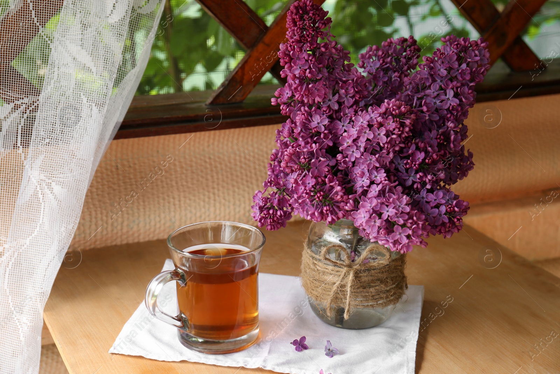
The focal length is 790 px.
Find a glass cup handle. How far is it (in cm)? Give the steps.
Position in the image: (155, 291)
Edges: (160, 272), (171, 325)
Size in pixels = sqrt((171 - 160)^2 + (325 - 272)^2) = 54 px
Real size: about 4.5 cm
Distance from the camera = focal length * real size / size in pixels = 790 * 4.5 / 54 = 65.8 cm
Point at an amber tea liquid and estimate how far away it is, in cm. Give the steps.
Position in the image: (221, 293)
Edges: (218, 244), (222, 339)
Size in pixels = sqrt((222 - 218)^2 + (339 - 244)^2) = 95 px
Real size: about 8.1 cm
Distance from the camera = focal length * real size / size in pixels = 790 * 8.1 / 95 = 67.4 cm
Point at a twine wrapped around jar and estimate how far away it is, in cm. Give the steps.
Position in the image: (352, 278)
Edges: (301, 276), (405, 281)
Size in pixels = sqrt((405 - 301)^2 + (281 - 276)^2) = 104 px
Real size: about 9.2 cm
Distance from the camera = focal length * real size / size in pixels = 790 * 9.2 / 104 = 69.9 cm
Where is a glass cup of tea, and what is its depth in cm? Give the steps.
Position in the image: (213, 286)
Edges: (210, 352), (217, 221)
Size in pixels = sqrt((217 - 210)^2 + (352 - 221)^2) = 131 px
Real size: about 11.2 cm
Distance from the camera = focal length * real size / size in pixels = 790 * 11.2 / 131 = 67.5 cm
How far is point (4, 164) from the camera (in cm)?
71.2
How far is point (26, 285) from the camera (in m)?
0.697
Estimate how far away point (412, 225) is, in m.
0.615
